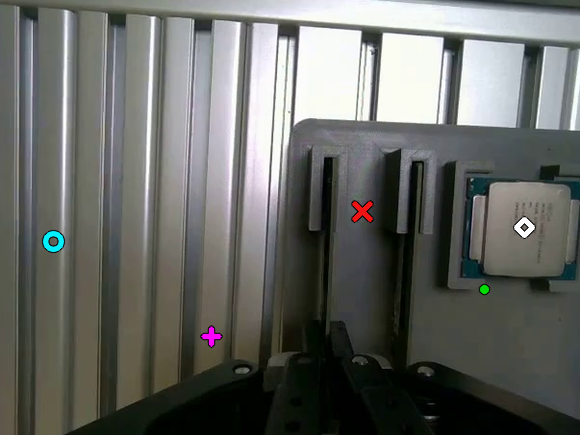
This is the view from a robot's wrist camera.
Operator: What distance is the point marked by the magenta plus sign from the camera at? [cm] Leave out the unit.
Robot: 18.3
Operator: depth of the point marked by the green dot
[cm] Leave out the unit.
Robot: 17.4
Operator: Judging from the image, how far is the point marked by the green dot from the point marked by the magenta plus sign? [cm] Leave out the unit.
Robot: 13.2
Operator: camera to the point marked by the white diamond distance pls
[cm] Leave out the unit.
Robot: 15.9
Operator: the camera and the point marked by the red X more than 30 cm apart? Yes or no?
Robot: No
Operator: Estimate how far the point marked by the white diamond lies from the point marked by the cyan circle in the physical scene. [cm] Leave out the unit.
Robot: 21.3
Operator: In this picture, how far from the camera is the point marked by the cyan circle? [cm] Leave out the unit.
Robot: 17.9
